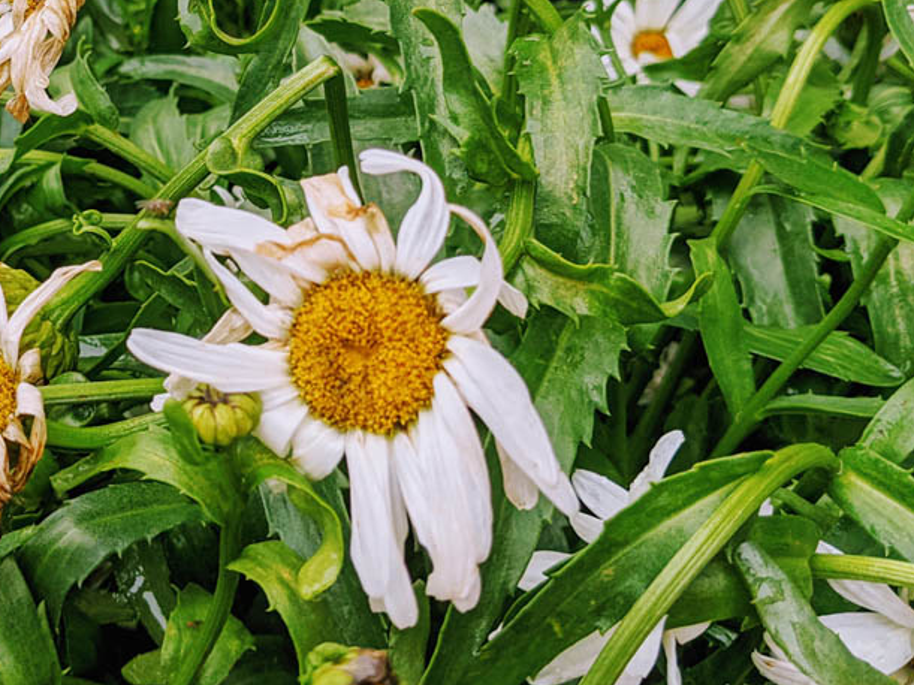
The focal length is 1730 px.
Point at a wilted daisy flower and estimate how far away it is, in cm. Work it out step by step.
Pixel: (377, 371)
Edge pixels: (241, 210), (477, 597)
Span in pixels = sqrt((477 - 241)**2 + (597 - 210)**2) = 453 px
Real span ~ 6.3 cm
Depth = focal length * real span / span in pixels = 1730 * 6.3 / 453 = 24.1 cm
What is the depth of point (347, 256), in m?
0.244
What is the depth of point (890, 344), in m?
0.309
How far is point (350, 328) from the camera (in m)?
0.243
